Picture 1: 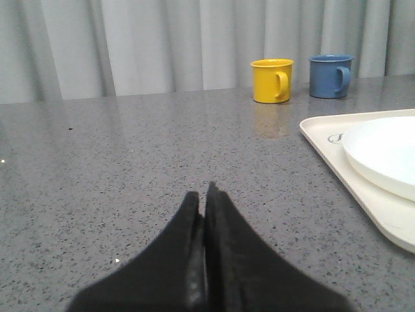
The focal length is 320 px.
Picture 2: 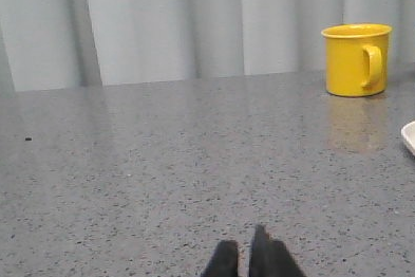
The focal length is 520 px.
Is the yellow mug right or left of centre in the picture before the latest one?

Right.

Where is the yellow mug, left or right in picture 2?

Right.

